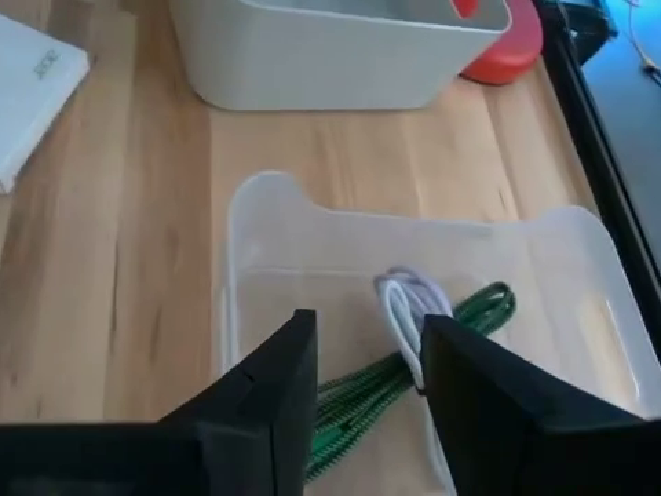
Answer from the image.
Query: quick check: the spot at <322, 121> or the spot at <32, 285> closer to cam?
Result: the spot at <32, 285>
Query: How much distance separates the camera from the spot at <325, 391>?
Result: 21.1cm
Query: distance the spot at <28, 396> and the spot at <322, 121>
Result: 21.3cm
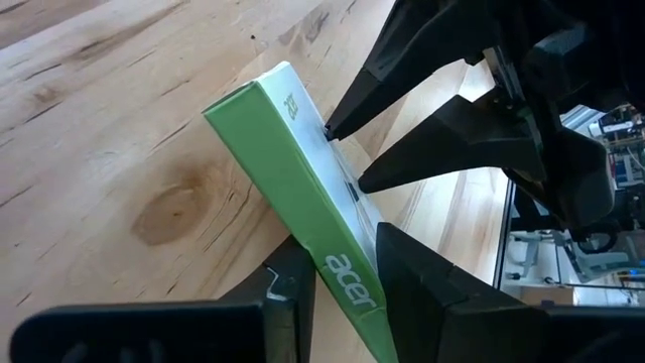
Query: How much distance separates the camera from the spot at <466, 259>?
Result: 27.8cm
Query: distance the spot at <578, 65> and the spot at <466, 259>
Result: 20.5cm
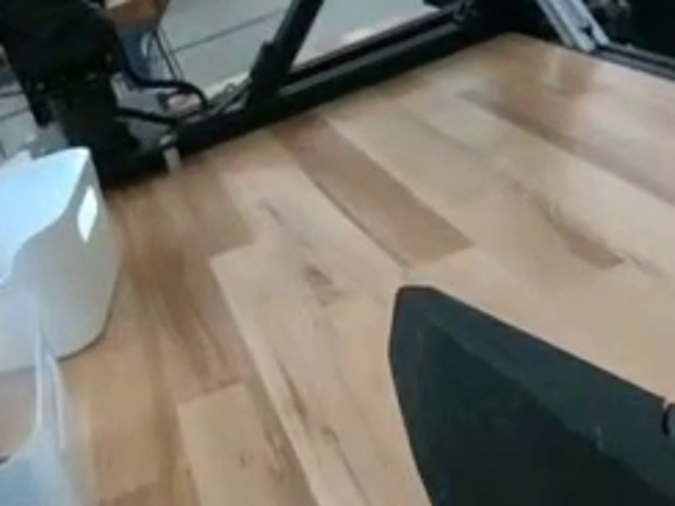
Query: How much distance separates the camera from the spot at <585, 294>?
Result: 46.2cm
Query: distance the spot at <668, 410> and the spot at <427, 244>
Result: 45.6cm
